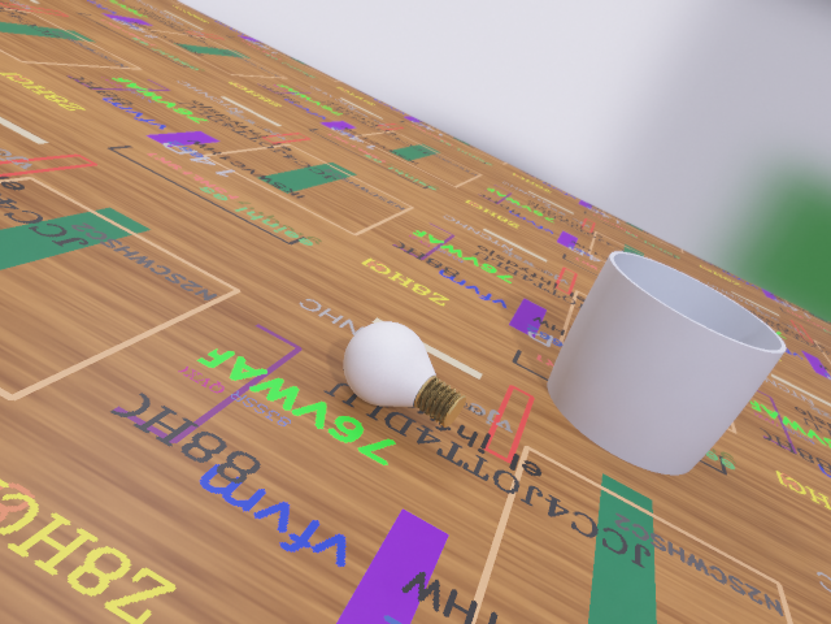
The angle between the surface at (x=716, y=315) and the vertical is 0°.
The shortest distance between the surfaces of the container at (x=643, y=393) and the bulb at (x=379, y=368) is 4 in.
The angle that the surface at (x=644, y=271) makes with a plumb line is 0°.
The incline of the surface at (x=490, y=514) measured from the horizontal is 0°.
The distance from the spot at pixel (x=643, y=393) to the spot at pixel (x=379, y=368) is 6 in.
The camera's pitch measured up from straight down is 67°.
